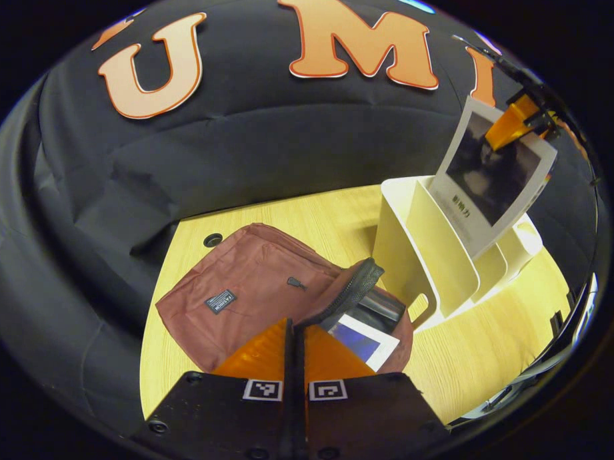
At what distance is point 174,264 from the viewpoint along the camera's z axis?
0.476 metres

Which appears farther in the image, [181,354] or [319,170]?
[319,170]

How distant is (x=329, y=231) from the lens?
0.541 meters

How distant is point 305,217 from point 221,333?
1.324 ft

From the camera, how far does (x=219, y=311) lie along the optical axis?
295mm

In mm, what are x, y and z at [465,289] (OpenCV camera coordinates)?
(253, 101, 256)

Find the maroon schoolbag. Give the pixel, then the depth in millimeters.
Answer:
(249,293), 327 millimeters

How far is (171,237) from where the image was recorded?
0.572 m

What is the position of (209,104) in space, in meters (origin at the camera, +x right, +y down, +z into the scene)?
(-0.196, -0.302, 0.339)

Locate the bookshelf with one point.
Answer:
[429, 261]

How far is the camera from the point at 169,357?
278 millimetres

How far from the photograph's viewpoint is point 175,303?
10.75 inches

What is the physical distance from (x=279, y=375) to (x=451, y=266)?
33.8 cm

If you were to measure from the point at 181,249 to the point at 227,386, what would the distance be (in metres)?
0.556

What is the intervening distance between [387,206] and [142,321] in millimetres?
764

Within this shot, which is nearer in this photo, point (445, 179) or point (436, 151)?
point (445, 179)

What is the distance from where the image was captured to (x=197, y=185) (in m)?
0.503

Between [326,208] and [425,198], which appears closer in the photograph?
[425,198]

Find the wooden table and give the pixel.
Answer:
[502, 327]

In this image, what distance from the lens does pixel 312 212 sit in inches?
23.55
